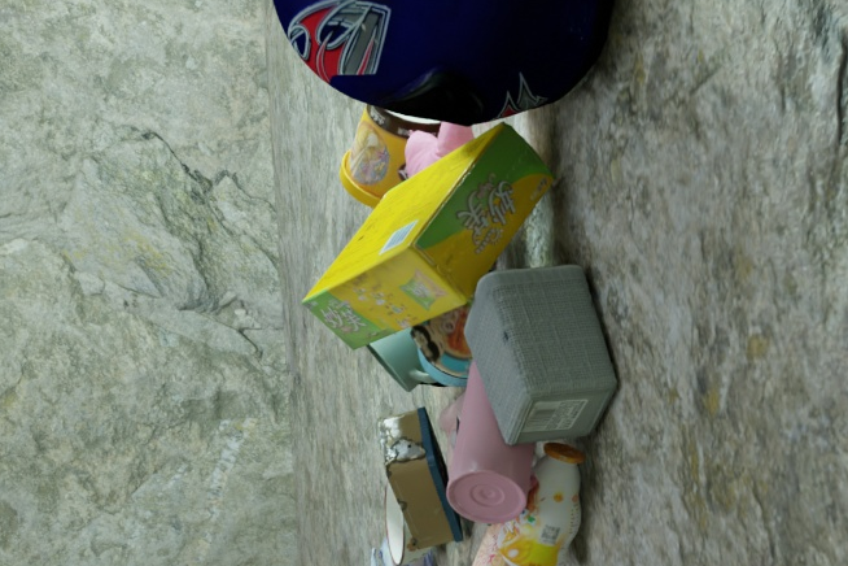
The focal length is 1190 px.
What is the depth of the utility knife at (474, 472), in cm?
109.4
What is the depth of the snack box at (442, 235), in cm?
104.4
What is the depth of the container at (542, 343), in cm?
94.1
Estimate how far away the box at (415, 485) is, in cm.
134.8
